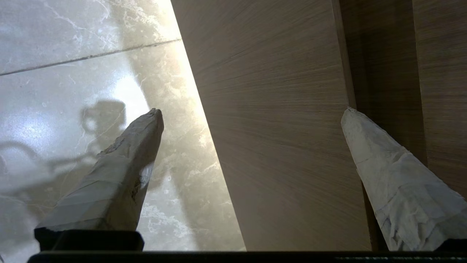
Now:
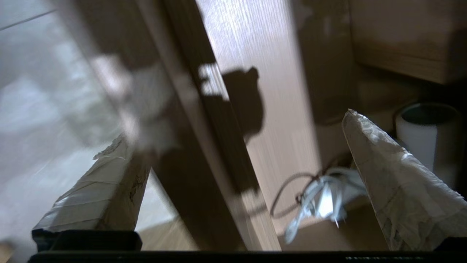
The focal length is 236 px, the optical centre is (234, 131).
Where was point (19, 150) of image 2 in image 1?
out of view
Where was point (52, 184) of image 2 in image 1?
out of view
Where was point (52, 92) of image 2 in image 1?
out of view
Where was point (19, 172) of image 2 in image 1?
out of view
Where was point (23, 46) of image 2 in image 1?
out of view
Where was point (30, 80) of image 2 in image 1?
out of view
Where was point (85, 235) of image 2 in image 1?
on the gripper
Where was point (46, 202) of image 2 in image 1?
out of view
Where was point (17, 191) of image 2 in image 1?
out of view
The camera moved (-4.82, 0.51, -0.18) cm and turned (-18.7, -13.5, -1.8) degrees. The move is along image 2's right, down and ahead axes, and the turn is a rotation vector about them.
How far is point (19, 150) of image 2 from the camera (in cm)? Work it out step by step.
Match in image 1: out of view, so can't triangulate
Depth ≈ 55.0 cm
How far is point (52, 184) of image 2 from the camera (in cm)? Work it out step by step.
Match in image 1: out of view, so can't triangulate
Depth ≈ 59.9 cm
